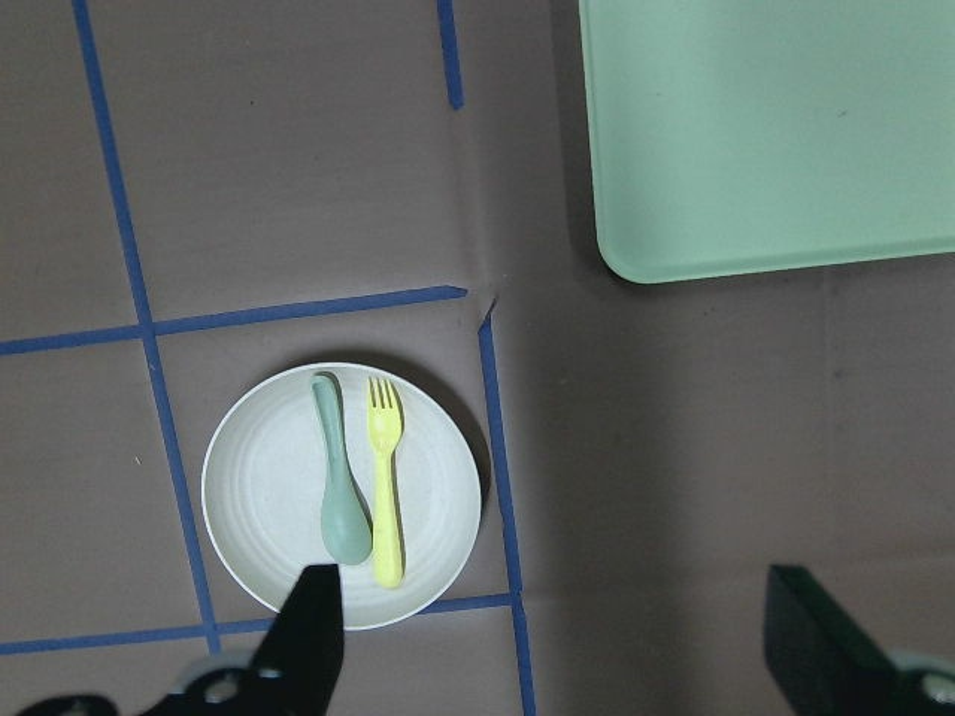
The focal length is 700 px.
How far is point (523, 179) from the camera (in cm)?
47.4
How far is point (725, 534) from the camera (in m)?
0.524
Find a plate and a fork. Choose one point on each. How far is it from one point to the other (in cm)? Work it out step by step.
Plate: pixel (263, 470), depth ~ 52.1 cm
Fork: pixel (385, 425), depth ~ 50.3 cm
Gap across the image ~ 10.1 cm
Depth gap = 52.1 - 50.3 = 1.8 cm
Distance = sqrt(gap across the image**2 + depth gap**2) = sqrt(10.1**2 + 1.8**2) = 10.3 cm
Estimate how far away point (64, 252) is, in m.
0.488
